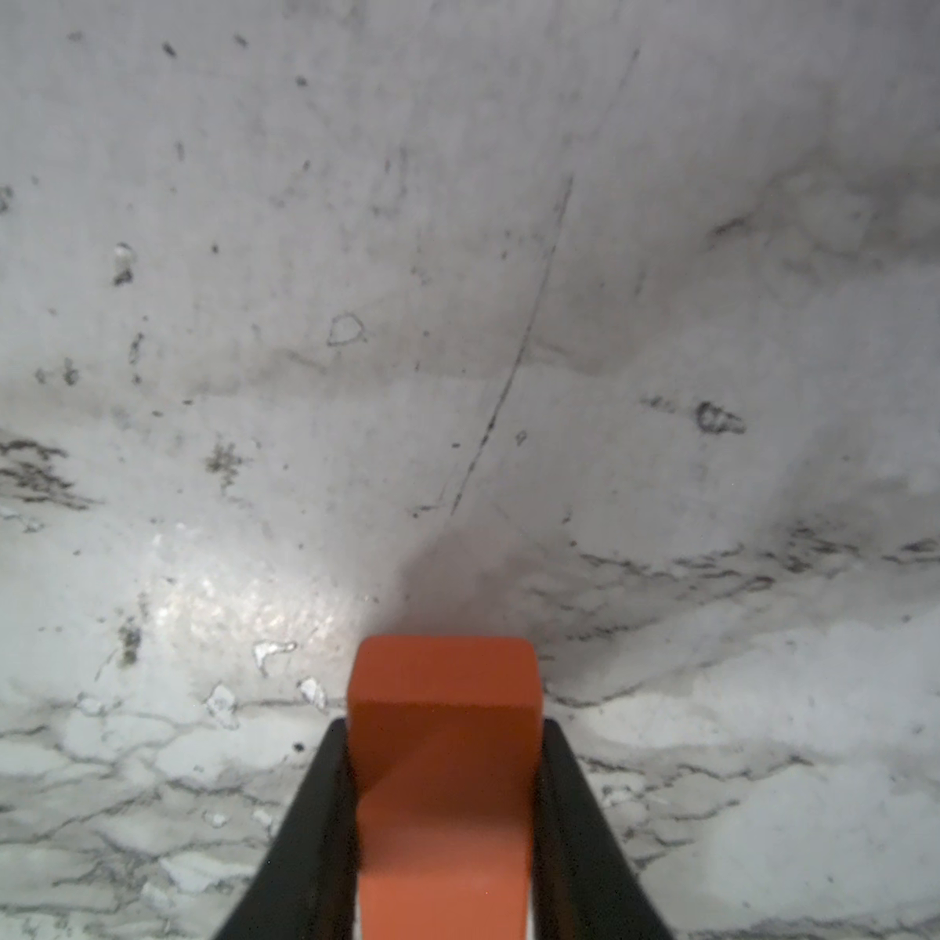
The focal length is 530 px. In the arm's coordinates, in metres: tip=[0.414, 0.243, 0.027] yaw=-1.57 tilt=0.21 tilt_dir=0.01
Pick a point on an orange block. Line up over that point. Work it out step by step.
Orange block: at (442, 696)
Going straight down, the gripper lands at: (444, 751)
Offset right in the image ~ 0.000 m
Offset up in the image ~ 0.018 m
Image right, in the arm's axes = (cos(yaw), sin(yaw)) = (cos(-1.57), sin(-1.57)) = (0.001, -1.000)
Image up, in the arm's axes = (-sin(yaw), cos(yaw)) = (1.000, 0.001)
Move = offset right * image right + offset up * image up = 0.000 * (0.001, -1.000) + 0.018 * (1.000, 0.001) = (0.018, 0.000) m
Goal = tip + move = (0.414, 0.243) + (0.018, 0.000) = (0.432, 0.243) m
Distance to move = sqrt(0.018**2 + 0.000**2) = 0.018 m
Lined up before moving (within 0.02 m)? 0.018 < 0.02, so yes
